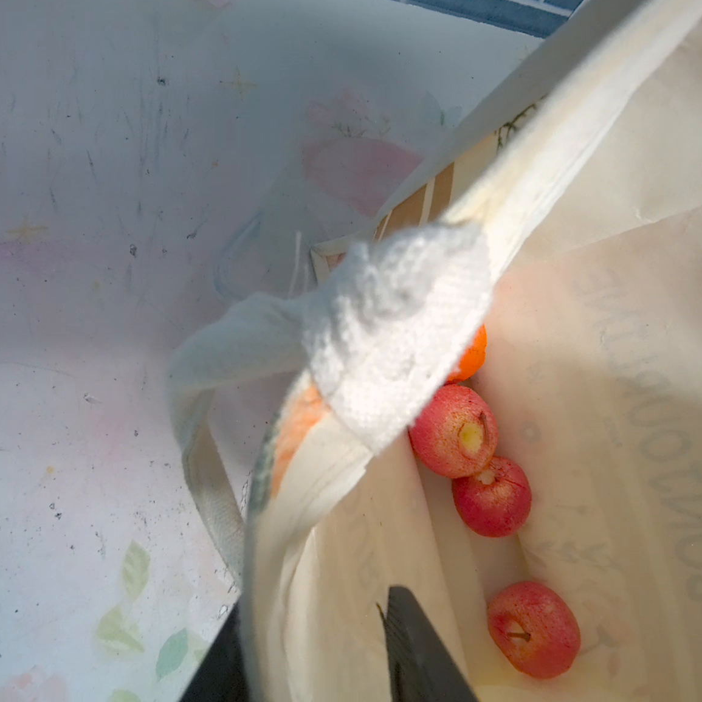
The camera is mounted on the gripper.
Please say if the bag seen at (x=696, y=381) is on the left or right of the tool. Reply in plain English. Relative to the end effector, the bag falls on the right.
Given the gripper's current pointing direction, how far ahead of the fingertips is the bag? Reply in plain English. To be level with the bag, the gripper must still advance 12.6 cm.
